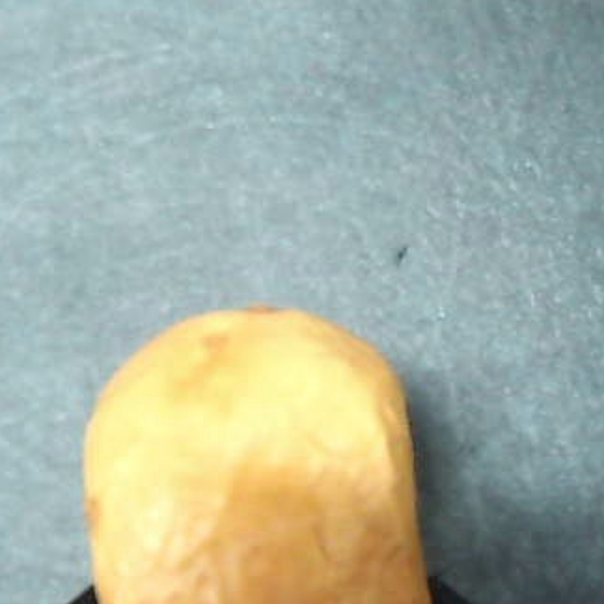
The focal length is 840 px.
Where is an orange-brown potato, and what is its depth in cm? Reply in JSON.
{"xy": [260, 524], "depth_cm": 9.6}
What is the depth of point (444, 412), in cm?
15.7
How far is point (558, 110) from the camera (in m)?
0.163
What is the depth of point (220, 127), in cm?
16.0
